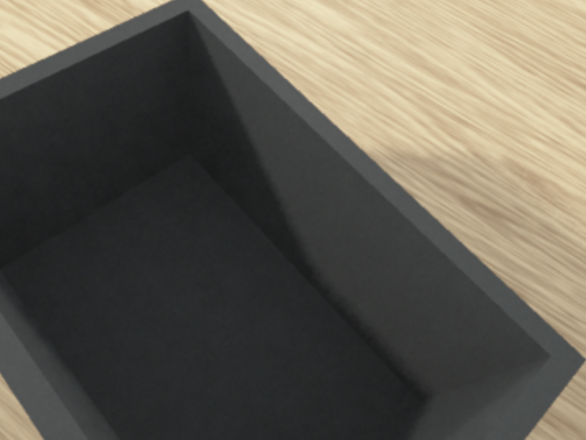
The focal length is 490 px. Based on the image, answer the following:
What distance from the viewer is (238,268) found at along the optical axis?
0.634 feet

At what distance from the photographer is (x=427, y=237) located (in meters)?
0.127

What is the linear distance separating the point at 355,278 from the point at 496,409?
0.062 meters

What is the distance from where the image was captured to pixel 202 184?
0.208m

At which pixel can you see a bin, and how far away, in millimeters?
(220,291), 187 millimeters

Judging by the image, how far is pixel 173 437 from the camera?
0.160 metres

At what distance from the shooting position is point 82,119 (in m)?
0.150

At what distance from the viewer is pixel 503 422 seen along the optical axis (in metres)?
0.108

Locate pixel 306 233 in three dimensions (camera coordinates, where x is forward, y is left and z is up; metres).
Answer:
(0.175, -0.004, -0.005)

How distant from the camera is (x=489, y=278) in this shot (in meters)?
0.124

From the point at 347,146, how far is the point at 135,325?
0.331 ft

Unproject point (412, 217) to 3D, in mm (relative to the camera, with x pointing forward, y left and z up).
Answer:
(129, -31, 1)

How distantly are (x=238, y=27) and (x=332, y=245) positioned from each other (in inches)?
5.97

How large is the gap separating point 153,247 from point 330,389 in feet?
0.284

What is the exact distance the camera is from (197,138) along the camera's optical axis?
19.9 centimetres
